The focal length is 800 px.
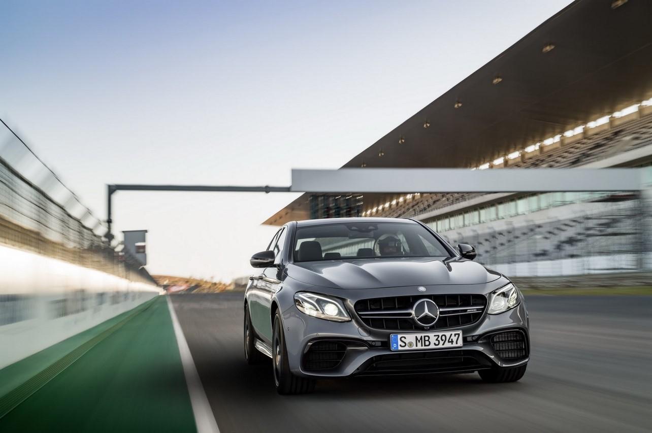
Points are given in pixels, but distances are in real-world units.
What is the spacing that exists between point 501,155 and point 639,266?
98.3ft

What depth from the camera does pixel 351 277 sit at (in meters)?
6.09

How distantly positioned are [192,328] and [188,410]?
33.2ft

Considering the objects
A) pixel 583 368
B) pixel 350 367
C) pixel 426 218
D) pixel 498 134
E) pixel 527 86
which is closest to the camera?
pixel 350 367

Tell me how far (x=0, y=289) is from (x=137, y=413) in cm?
231

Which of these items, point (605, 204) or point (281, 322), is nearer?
point (281, 322)

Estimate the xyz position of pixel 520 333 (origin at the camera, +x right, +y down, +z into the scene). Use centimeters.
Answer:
(149, 90, 608)

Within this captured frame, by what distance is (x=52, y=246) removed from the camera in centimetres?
1158

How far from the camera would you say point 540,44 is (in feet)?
104

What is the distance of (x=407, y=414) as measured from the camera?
203 inches

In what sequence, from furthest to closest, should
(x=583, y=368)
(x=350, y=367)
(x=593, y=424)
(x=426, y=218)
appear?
(x=426, y=218), (x=583, y=368), (x=350, y=367), (x=593, y=424)

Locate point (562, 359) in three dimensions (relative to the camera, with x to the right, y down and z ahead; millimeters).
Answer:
(2409, 1456, 8102)

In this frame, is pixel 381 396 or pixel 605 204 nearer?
pixel 381 396

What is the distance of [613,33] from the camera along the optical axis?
30.9 meters

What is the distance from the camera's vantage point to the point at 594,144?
45.0 m

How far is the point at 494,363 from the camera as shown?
595 cm

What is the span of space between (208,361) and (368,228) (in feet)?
8.89

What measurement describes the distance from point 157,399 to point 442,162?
5404 cm

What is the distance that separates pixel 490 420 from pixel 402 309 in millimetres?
1153

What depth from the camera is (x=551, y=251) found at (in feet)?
98.5

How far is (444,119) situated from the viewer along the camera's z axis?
45.4 m

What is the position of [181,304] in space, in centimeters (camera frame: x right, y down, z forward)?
(-570, 349, 3145)

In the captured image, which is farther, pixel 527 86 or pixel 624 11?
pixel 527 86
